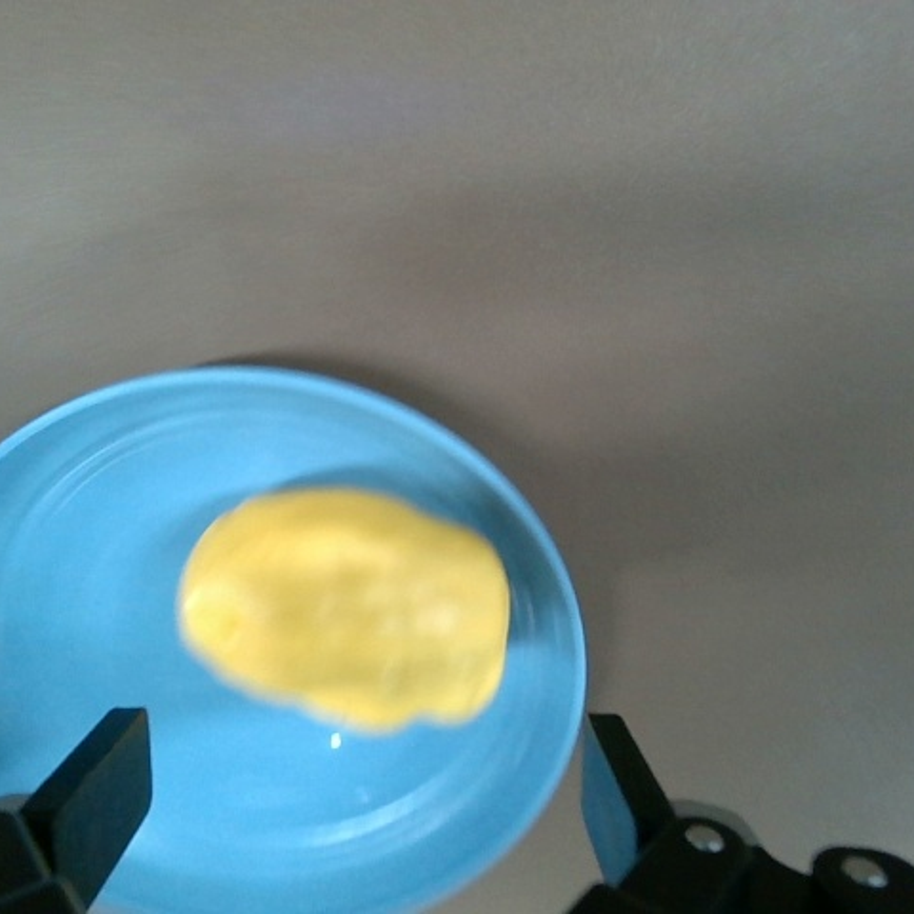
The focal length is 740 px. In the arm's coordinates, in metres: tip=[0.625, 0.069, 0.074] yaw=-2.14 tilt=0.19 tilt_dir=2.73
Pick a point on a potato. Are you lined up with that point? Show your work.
Potato: at (345, 606)
Going straight down, the gripper lands at: (375, 669)
Offset right in the image ≈ -0.007 m
Offset up in the image ≈ 0.017 m
Image right, in the arm's axes = (cos(yaw), sin(yaw)) = (cos(-2.14), sin(-2.14)) = (-0.539, -0.842)
Image up, in the arm's axes = (-sin(yaw), cos(yaw)) = (0.842, -0.539)
Move = offset right * image right + offset up * image up = -0.007 * (-0.539, -0.842) + 0.017 * (0.842, -0.539) = (0.018, -0.003) m
Target = tip + move = (0.625, 0.069) + (0.018, -0.003) = (0.643, 0.066) m
Length of the move = sqrt(0.018^2 + (-0.003)^2) = 0.018 m
Lined up (within 0.02 m)? 0.018 < 0.02, so yes
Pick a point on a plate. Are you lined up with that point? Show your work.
Plate: at (16, 591)
Going straight down, the gripper lands at: (375, 669)
Offset right in the image ≈ -0.109 m
Offset up in the image ≈ 0.004 m
Image right, in the arm's axes = (cos(yaw), sin(yaw)) = (cos(-2.14), sin(-2.14)) = (-0.539, -0.842)
Image up, in the arm's axes = (-sin(yaw), cos(yaw)) = (0.842, -0.539)
Move = offset right * image right + offset up * image up = -0.109 * (-0.539, -0.842) + 0.004 * (0.842, -0.539) = (0.062, 0.090) m
Target = tip + move = (0.625, 0.069) + (0.062, 0.090) = (0.687, 0.159) m
Length of the move = sqrt(0.062^2 + 0.090^2) = 0.109 m
Lined up (within 0.02 m)? 0.109 >= 0.02, so no
